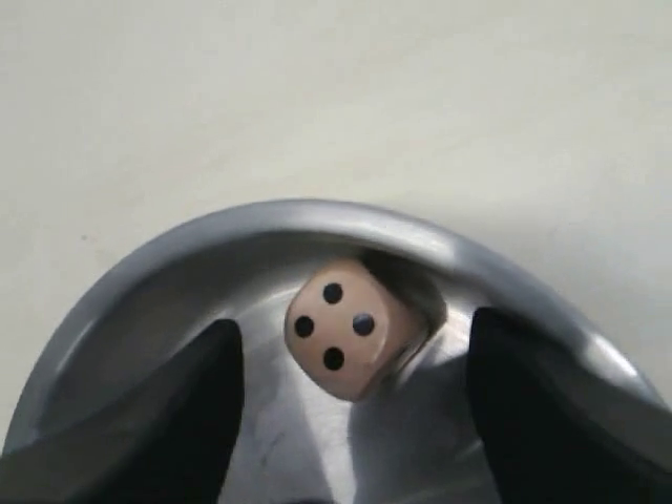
Prompt: distance camera point (506, 69)
Response: 150 millimeters or so.

Prompt: How far away from the viewer does point (557, 49) sit?
Response: Looks like 145 millimeters.

Prompt: what's the real distance point (641, 177) to point (557, 49)
Response: My estimate is 42 millimeters.

Prompt: Depth of point (301, 391) from the viewer?
Response: 149 millimeters or so.

Prompt: distance from camera to point (641, 177)?
Response: Close to 135 millimeters.

Prompt: Give me the range from the camera to point (394, 486).
Response: That's 137 millimeters.

Prompt: Estimate how far from the lens point (274, 407) is.
Response: 151 millimeters.

Prompt: Where along the depth axis is point (63, 383), counting from the camera?
Response: Somewhere near 138 millimeters.

